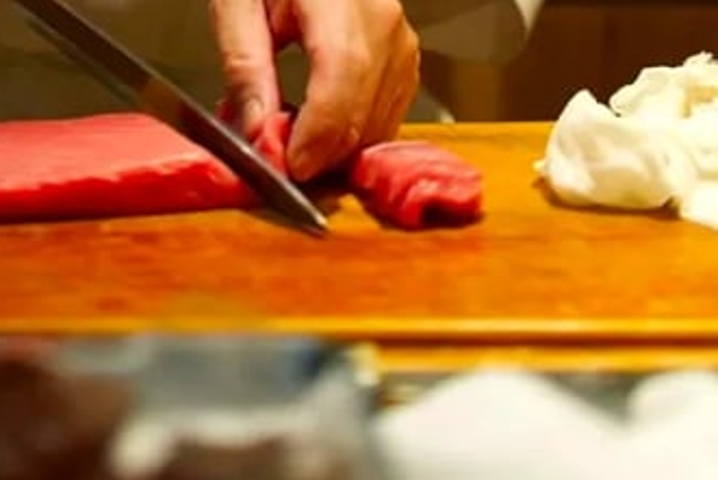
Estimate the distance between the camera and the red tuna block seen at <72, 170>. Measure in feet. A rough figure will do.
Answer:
around 5 feet
